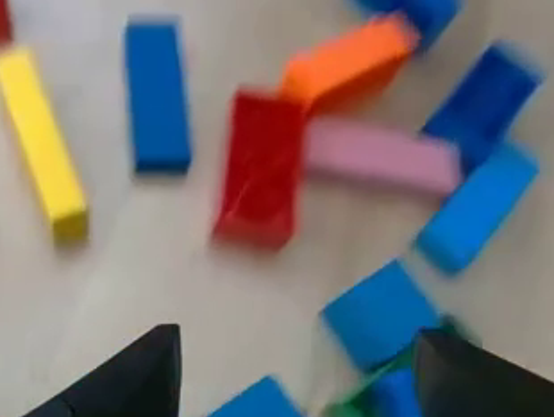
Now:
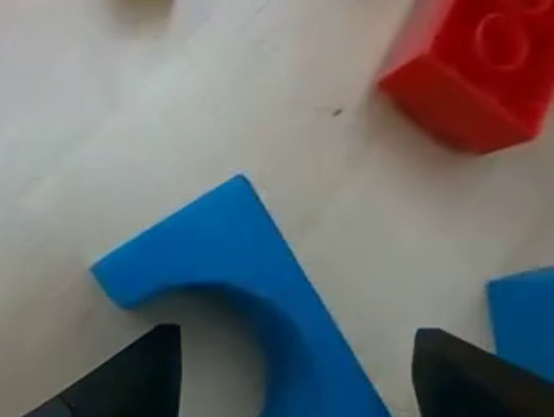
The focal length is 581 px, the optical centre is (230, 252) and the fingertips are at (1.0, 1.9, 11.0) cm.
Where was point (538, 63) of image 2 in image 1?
[283, 194]
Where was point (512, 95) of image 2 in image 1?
[274, 216]
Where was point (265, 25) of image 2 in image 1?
[141, 229]
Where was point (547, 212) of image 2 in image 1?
[338, 259]
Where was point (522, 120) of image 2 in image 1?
[285, 227]
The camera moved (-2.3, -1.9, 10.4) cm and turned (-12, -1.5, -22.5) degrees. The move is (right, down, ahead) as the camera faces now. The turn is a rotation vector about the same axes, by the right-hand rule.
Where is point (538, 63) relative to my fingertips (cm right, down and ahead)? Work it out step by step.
Match in image 1: (283, 194)
Lens distortion: small
With the camera's turn undone = (283, 194) rotated by (12, 1.5, 22.5) degrees = (344, 99)
Shift in x = 344 - 538 = -194 px
Pixels from centre = 344 - 230 = 114 px
Depth = (focal length * move right - pixels from centre * move ahead) / shift = (581 * (-2.3) - 114 * 10.4) / (-194) = (-1336.3 - 1185.6) / (-194) = -2521.9 / (-194) = 13.0 cm
Right of the camera = (x - centre x) * depth / focal length = (538 - 230) * 13.0 / 581 = 6.9 cm
Down from the camera = (y - centre y) * depth / focal length = (63 - 252) * 13.0 / 581 = -4.2 cm
From the fingertips = (right, down, depth) - fingertips = (6.9, -4.2, 13.0) - (1.0, 1.9, 11.0) = (5.9, -6.1, 2.0) cm
If I closed now, would that point be between the fingertips? no
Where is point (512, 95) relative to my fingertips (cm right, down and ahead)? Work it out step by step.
Match in image 1: (274, 216)
Lens distortion: small
With the camera's turn undone = (274, 216) rotated by (12, 1.5, 22.5) degrees = (326, 117)
Shift in x = 326 - 512 = -186 px
Pixels from centre = 326 - 230 = 96 px
Depth = (focal length * move right - pixels from centre * move ahead) / shift = (581 * (-2.3) - 96 * 10.4) / (-186) = (-1336.3 - 998.4) / (-186) = -2334.7 / (-186) = 12.6 cm
Right of the camera = (x - centre x) * depth / focal length = (512 - 230) * 12.6 / 581 = 6.1 cm
Down from the camera = (y - centre y) * depth / focal length = (95 - 252) * 12.6 / 581 = -3.4 cm
From the fingertips = (right, down, depth) - fingertips = (6.1, -3.4, 12.6) - (1.0, 1.9, 11.0) = (5.1, -5.3, 1.6) cm
If I closed now, would that point be between the fingertips? no
